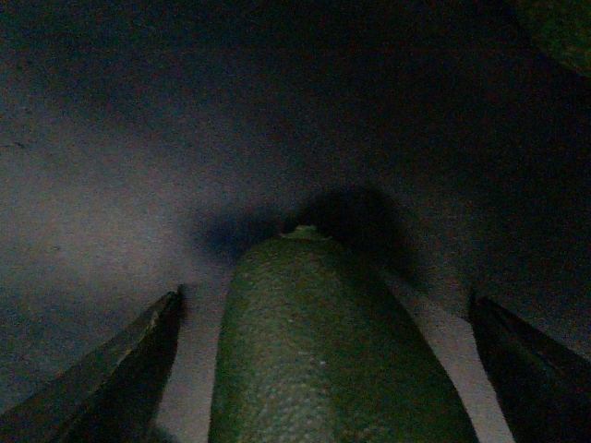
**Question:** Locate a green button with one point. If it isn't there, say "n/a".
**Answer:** n/a

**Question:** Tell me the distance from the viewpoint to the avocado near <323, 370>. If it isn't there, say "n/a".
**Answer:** Roughly 57 mm.

